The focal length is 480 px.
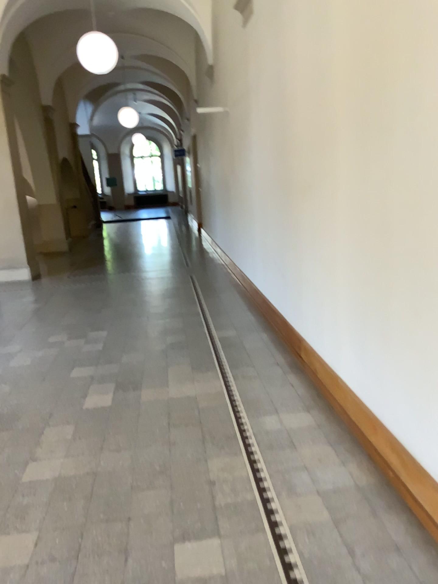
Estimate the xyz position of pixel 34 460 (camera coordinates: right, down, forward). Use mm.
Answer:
(-1031, 983, 2711)

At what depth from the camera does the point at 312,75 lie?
3014 millimetres

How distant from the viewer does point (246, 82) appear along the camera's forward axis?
4.84 m

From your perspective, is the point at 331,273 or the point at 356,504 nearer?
the point at 356,504

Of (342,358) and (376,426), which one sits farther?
(342,358)

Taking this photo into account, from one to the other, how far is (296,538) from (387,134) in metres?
1.77

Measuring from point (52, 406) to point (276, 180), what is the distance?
253cm

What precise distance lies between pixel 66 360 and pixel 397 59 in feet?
11.2

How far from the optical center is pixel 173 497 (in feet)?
7.62

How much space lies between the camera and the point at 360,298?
2.61 meters

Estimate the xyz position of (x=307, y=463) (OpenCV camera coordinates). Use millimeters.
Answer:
(468, 923, 2514)

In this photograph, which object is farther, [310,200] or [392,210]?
[310,200]

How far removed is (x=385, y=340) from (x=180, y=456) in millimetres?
1269

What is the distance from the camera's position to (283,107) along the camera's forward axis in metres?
3.72

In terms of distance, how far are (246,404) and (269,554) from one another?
1308 millimetres

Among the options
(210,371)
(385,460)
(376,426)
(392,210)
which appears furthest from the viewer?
(210,371)

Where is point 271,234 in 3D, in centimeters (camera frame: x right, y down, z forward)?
(50, -47, 453)

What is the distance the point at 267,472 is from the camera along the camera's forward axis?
8.07ft

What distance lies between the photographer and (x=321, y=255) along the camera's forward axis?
319 centimetres

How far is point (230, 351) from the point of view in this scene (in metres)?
4.14

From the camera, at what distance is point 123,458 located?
2.68 metres

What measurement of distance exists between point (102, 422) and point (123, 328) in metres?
1.92

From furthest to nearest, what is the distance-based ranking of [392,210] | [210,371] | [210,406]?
[210,371]
[210,406]
[392,210]
